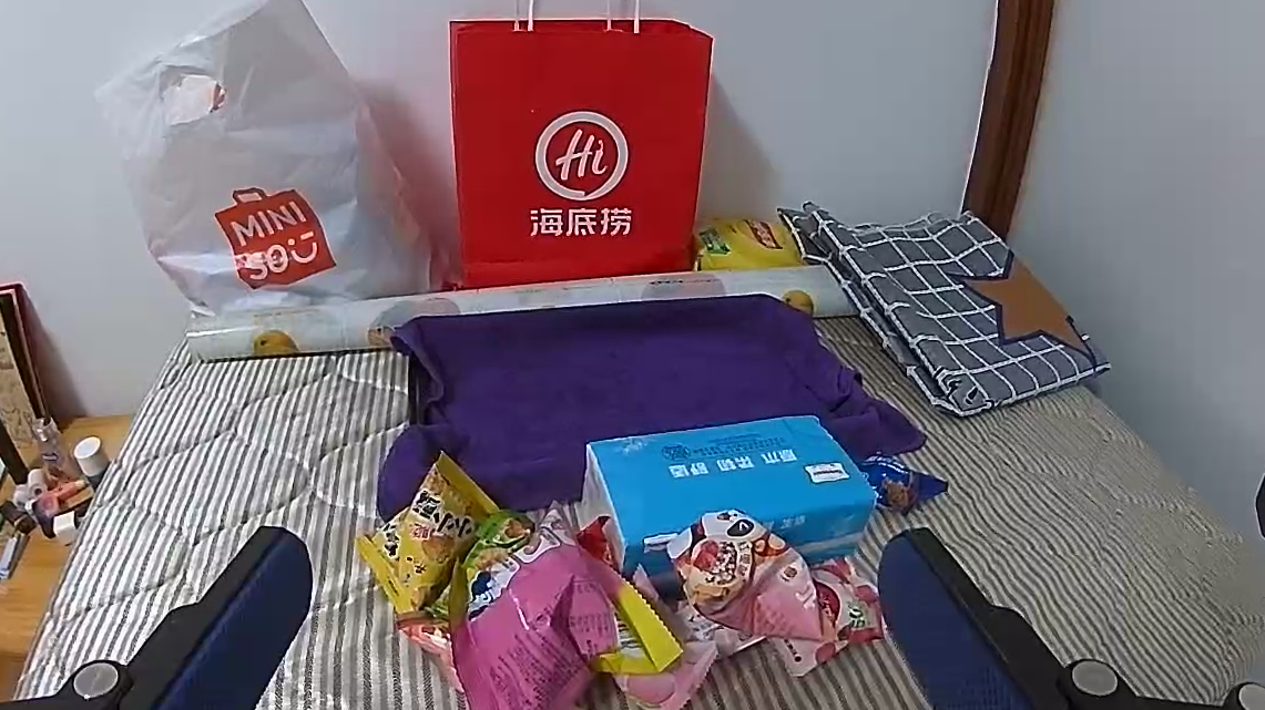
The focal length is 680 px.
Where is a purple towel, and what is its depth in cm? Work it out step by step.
Pixel: (526, 387)
Endpoints: (414, 418), (861, 385)
Apparent size = √((861 − 414)² + (418 − 385)²) = 448 px
True size ≈ 33.9 cm
Distance = focal length × true size ÷ apparent size = 680 × 33.9 ÷ 448 = 51.5 cm
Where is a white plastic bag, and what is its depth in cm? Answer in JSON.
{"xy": [266, 191], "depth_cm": 51.4}
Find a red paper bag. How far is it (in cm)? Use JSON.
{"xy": [581, 121], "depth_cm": 58.8}
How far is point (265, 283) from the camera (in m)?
0.56
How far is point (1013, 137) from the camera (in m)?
0.75
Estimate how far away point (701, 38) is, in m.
0.56
